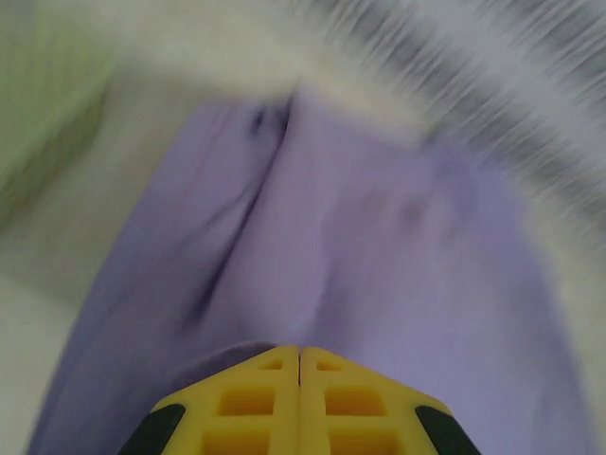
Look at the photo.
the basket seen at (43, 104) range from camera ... 293 mm
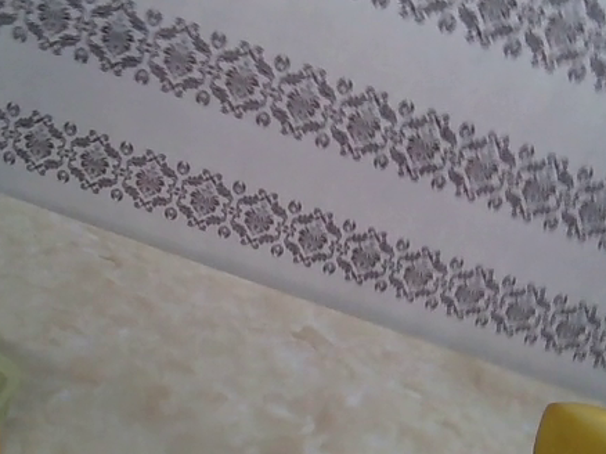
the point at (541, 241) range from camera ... 560 mm
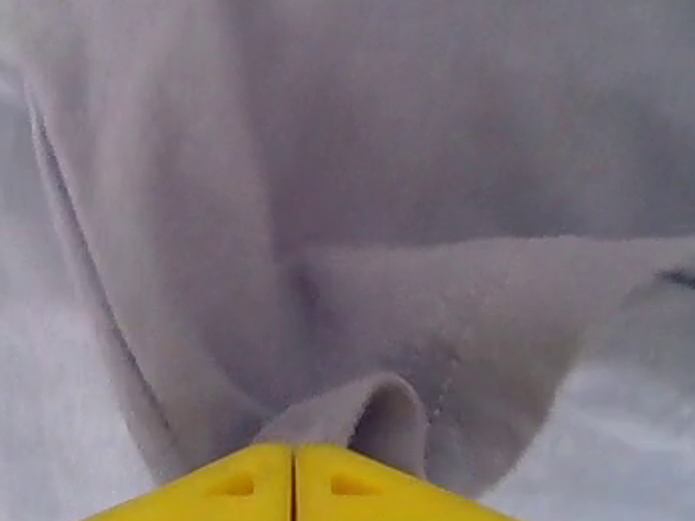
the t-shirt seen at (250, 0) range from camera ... 153 mm
